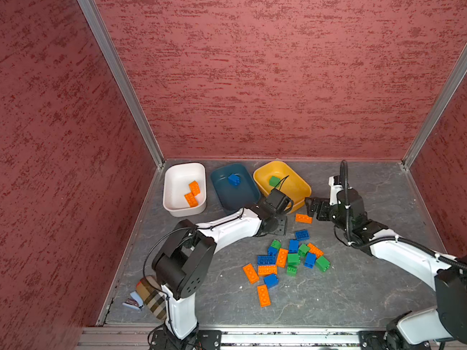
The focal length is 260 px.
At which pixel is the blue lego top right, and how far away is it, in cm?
(300, 235), 97.5 cm
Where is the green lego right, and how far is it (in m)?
(322, 262), 0.899 m
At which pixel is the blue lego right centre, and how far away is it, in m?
(309, 262), 0.896 m
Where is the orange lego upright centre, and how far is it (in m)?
(282, 252), 0.942 m
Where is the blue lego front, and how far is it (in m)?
(272, 280), 0.878 m
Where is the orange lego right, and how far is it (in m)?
(319, 253), 0.935 m
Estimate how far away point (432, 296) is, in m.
0.851
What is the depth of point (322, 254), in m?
0.934
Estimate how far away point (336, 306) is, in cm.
83.3
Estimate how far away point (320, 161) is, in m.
1.255
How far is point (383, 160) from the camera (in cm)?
125.4
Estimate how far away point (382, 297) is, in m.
0.852
